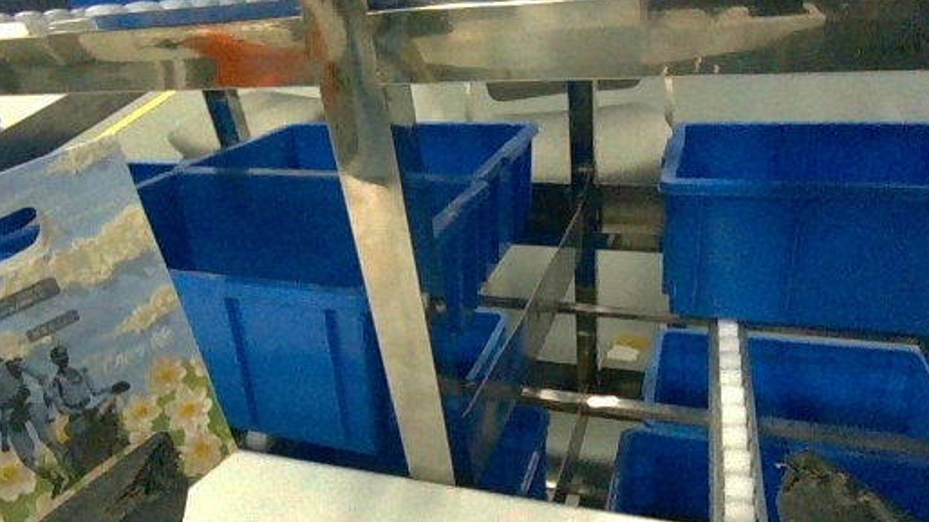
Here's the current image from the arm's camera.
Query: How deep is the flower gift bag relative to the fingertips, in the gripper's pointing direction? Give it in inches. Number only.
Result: 6.5
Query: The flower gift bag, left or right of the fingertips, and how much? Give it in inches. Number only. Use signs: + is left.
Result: 5.8
